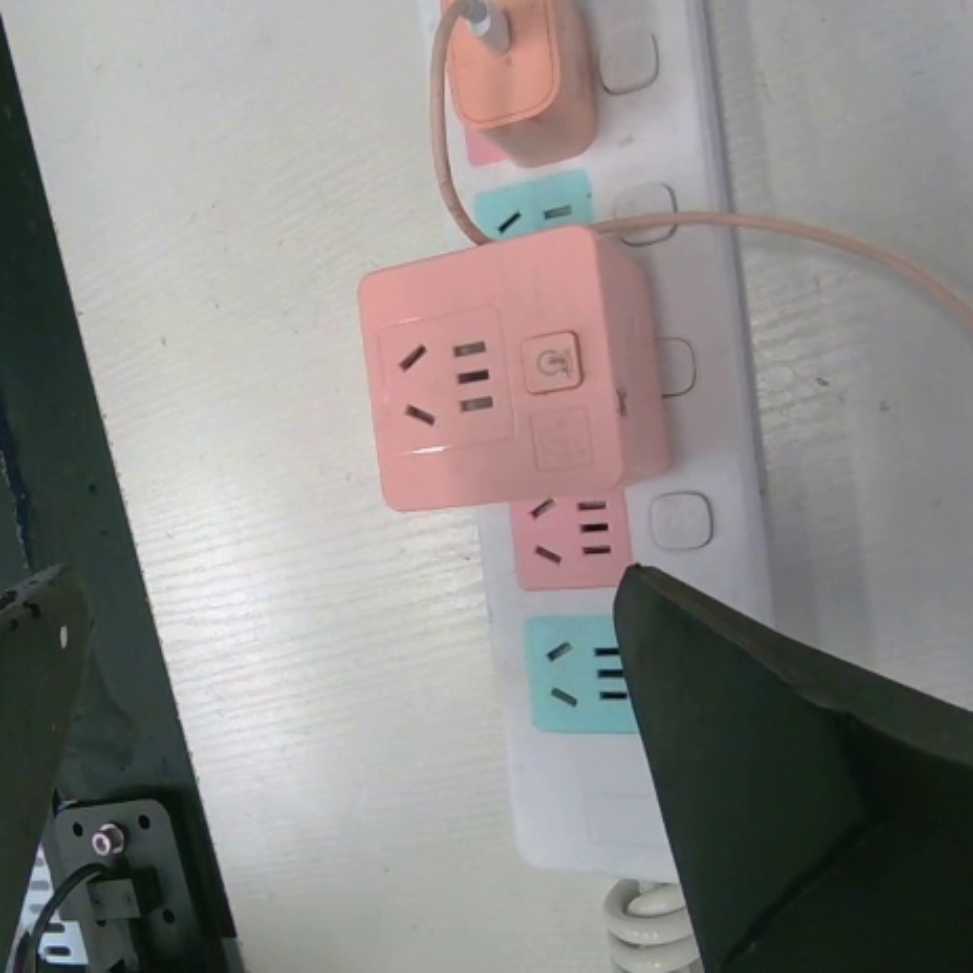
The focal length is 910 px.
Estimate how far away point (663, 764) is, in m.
0.129
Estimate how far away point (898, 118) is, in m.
0.237
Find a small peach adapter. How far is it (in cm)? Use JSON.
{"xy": [506, 323], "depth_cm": 20.1}
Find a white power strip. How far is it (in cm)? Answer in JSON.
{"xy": [653, 164], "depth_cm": 23.8}
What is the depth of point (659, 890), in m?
0.260
